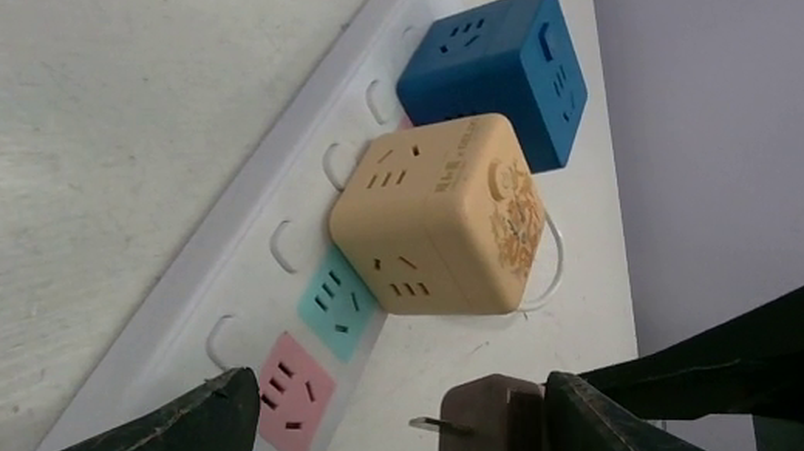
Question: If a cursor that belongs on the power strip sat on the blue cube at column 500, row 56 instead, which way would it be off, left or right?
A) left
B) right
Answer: B) right

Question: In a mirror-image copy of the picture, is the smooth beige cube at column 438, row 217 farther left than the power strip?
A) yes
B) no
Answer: A) yes

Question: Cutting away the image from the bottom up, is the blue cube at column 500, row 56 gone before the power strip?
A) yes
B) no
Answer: B) no

